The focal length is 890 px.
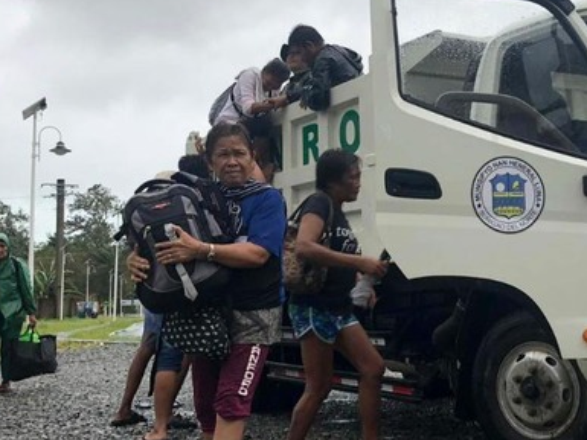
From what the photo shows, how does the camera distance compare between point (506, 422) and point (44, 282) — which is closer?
point (506, 422)

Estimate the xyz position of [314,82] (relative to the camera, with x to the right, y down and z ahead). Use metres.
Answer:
(0.13, -0.80, 5.27)

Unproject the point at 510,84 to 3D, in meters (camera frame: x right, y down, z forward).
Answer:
(1.15, -0.72, 4.66)

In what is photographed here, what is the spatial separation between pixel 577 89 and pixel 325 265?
153 cm

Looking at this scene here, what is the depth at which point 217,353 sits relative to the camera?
3.68 metres

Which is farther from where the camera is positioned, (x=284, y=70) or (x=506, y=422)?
(x=284, y=70)

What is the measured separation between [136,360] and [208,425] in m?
2.76

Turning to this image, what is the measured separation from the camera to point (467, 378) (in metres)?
4.75

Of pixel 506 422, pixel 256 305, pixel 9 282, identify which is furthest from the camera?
pixel 9 282

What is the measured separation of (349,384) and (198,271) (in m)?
2.29

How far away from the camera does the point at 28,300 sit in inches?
360

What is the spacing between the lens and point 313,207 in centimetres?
431

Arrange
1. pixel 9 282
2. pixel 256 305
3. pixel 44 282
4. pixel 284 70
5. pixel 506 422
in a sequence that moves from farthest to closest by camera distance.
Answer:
pixel 44 282, pixel 9 282, pixel 284 70, pixel 506 422, pixel 256 305

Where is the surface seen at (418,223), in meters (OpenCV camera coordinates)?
(0.62, 0.01, 4.40)

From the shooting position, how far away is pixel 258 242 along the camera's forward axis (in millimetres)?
3680

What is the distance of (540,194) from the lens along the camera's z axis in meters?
4.18

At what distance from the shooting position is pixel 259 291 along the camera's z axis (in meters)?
3.73

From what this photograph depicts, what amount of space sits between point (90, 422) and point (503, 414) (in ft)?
12.5

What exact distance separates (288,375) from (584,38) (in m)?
3.20

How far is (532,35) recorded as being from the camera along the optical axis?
4.65m

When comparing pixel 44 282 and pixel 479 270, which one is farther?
pixel 44 282

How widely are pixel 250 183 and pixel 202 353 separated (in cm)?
75

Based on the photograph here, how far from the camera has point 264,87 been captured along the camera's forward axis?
6193mm
